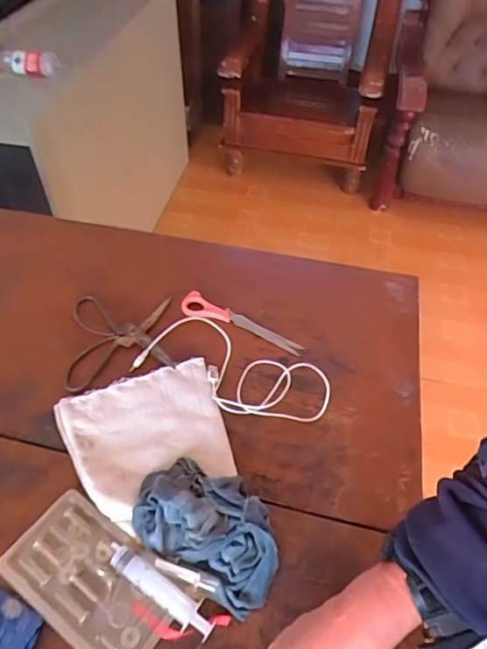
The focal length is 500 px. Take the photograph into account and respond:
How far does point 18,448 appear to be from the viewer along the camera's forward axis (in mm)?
595

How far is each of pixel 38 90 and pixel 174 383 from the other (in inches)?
46.91

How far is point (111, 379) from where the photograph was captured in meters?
0.663

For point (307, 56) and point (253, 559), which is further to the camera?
point (307, 56)

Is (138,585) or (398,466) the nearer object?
(138,585)

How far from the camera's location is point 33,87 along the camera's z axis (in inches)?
56.06

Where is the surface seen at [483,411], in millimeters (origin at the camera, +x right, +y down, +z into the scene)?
(755, 275, 1563)

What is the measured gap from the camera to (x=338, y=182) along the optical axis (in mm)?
2211

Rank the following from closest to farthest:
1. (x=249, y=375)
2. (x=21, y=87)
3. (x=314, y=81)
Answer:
1. (x=249, y=375)
2. (x=21, y=87)
3. (x=314, y=81)

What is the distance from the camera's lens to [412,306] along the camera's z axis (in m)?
0.767

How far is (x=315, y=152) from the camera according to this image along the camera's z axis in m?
2.146

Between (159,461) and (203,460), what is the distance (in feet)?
0.168

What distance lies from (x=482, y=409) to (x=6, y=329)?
4.630ft

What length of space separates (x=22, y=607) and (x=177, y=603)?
0.499 ft

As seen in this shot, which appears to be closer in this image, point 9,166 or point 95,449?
point 95,449

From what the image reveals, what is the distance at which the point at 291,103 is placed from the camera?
225.4 centimetres

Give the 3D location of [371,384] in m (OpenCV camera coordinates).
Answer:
(0.176, 0.082, 0.681)

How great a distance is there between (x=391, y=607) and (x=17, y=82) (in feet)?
5.028

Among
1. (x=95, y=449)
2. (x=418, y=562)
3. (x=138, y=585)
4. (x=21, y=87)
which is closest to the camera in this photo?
(x=418, y=562)

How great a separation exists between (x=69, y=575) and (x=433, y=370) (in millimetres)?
1440

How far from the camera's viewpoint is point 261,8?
6.642 ft

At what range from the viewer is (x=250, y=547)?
502 mm

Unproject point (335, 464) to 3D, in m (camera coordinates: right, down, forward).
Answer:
(0.110, 0.168, 0.595)
